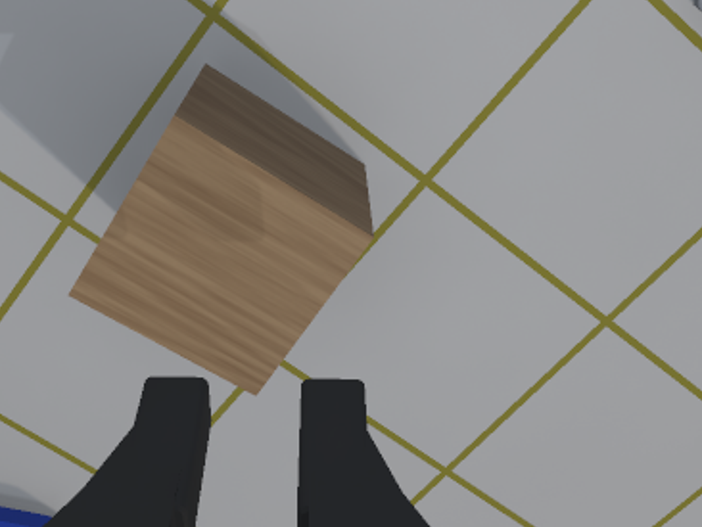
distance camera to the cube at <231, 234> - 146 mm
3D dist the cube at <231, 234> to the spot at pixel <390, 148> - 49 mm
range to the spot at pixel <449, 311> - 198 mm
